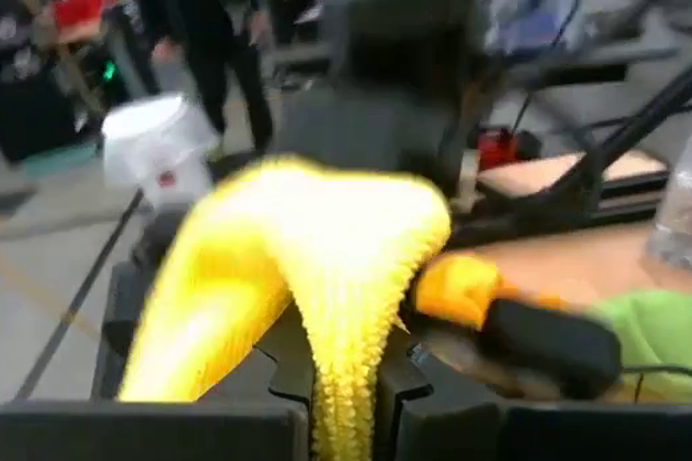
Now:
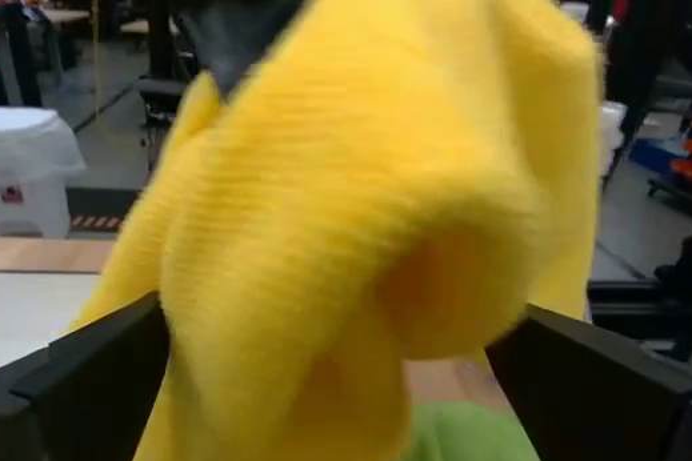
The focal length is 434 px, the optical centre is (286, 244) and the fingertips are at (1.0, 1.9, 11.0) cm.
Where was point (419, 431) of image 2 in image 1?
[617, 313]
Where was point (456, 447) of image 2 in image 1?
[655, 323]
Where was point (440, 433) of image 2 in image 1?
[638, 314]
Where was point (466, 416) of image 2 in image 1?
[659, 300]
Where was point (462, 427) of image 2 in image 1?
[658, 307]
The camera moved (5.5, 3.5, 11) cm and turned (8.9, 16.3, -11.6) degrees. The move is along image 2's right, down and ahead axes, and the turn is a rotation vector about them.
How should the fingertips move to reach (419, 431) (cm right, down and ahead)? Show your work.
Same point in image 1: (617, 313)
Lens distortion: small, but the shift is too small to rely on once the turn is undone
Depth by eye ≈ 29.0 cm
Right of the camera ≈ 9.0 cm
Down from the camera ≈ 12.6 cm
From the fingertips = (right, down, depth) - fingertips = (9.0, 12.6, 29.0) - (1.0, 1.9, 11.0) = (8.0, 10.7, 18.0) cm
Between the fingers? no
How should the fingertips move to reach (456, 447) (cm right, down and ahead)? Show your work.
Same point in image 1: (655, 323)
Lens distortion: small
Corrected for the turn = (655, 323) rotated by (-8.9, -16.3, 11.6) degrees = (467, 429)
Shift in y = 429 - 447 = -18 px
Pixels from centre = 429 - 244 = 185 px
Depth = (focal length · move down - pixels from centre · move ahead) / shift = (434 · 3.5 - 185 · 11) / (-18) = (1519 - 2035) / (-18) = -516 / (-18) = 28.7 cm
Right of the camera ≈ 11.4 cm
Down from the camera ≈ 13.5 cm
From the fingertips = (right, down, depth) - fingertips = (11.4, 13.5, 28.7) - (1.0, 1.9, 11.0) = (10.4, 11.6, 17.7) cm
Between the fingers? no
